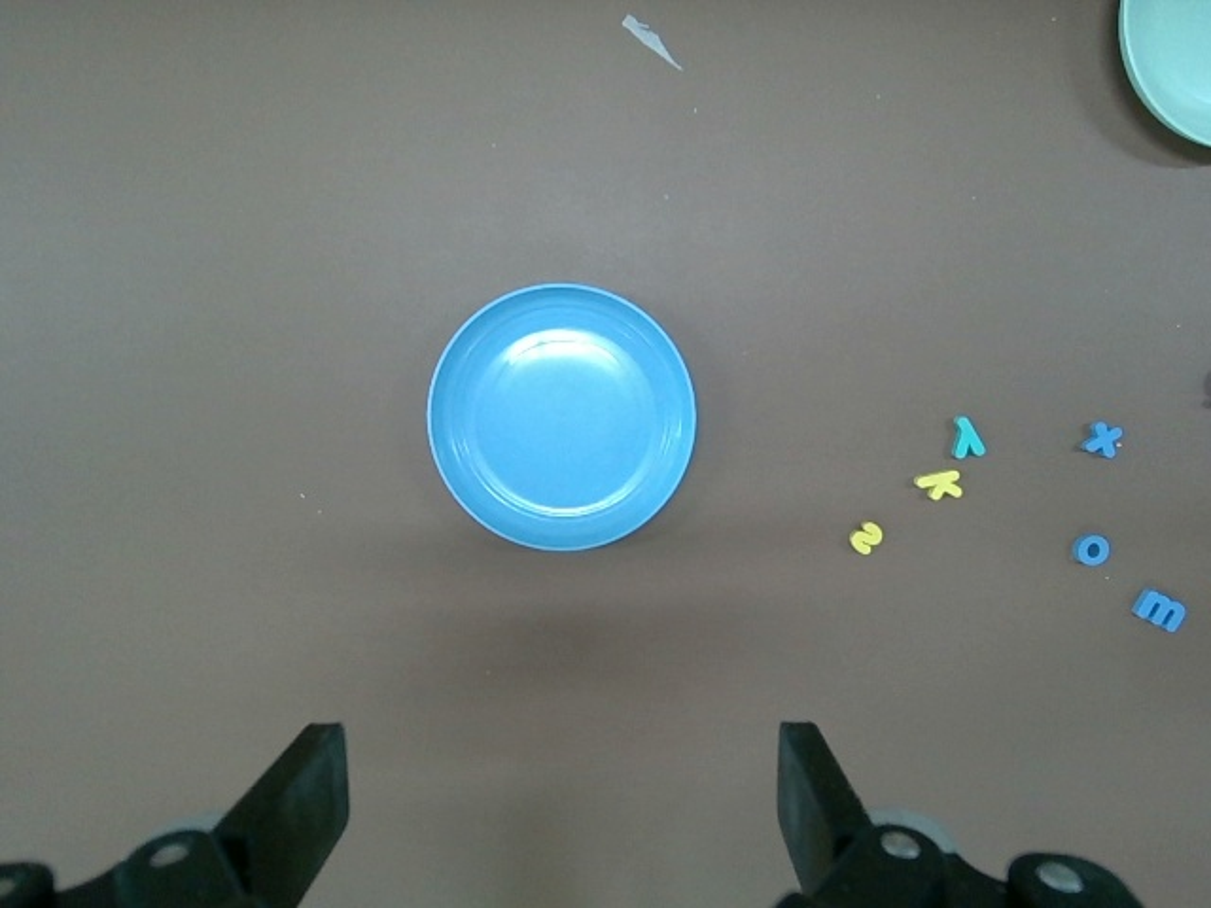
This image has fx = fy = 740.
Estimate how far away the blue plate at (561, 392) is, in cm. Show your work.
True size ≈ 19.7 cm
Edge pixels: (467, 323), (656, 512)
Apparent size = √((656 - 467)² + (512 - 323)²) = 267 px
Distance = focal length · true size / apparent size = 740 · 19.7 / 267 = 54.6 cm
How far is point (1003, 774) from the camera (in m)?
0.605
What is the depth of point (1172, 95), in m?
0.536
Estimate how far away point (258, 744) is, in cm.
59.1
